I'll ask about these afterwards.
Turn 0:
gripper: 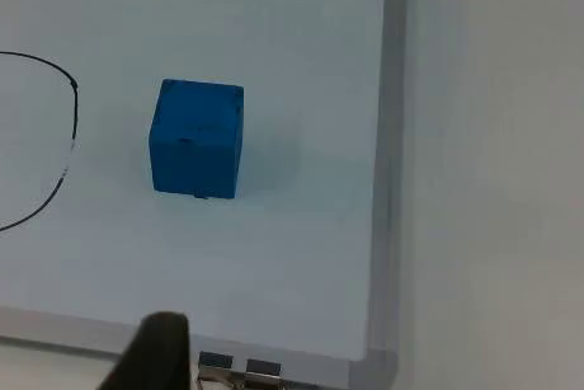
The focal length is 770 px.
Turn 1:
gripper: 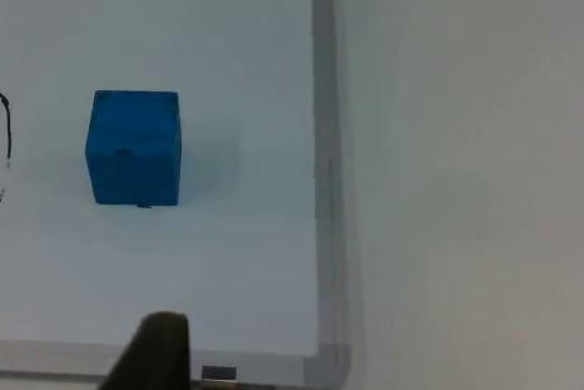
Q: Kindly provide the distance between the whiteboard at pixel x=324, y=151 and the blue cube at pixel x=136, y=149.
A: ~13.1 centimeters
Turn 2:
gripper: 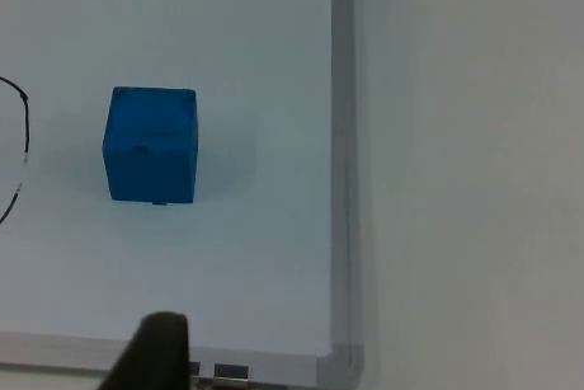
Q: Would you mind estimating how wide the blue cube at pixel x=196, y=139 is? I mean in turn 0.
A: ~5.2 centimeters
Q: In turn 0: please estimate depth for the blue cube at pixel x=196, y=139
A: ~43.0 centimeters
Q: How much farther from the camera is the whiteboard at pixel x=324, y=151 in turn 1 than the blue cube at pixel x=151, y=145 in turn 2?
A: 6.7 centimeters
